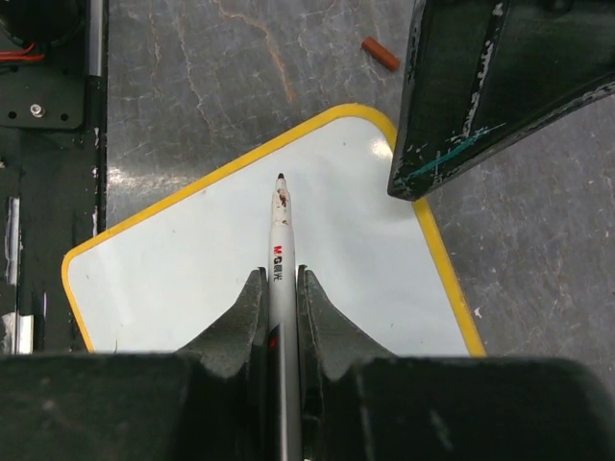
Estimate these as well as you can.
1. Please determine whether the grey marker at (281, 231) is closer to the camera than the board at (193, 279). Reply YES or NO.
YES.
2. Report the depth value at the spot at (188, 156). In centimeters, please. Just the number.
37.0
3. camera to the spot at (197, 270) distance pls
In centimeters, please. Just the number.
25.1
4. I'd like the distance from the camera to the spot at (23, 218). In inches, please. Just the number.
13.1
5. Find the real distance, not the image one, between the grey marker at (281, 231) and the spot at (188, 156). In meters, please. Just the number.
0.243
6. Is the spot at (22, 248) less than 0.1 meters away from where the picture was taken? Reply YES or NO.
NO.
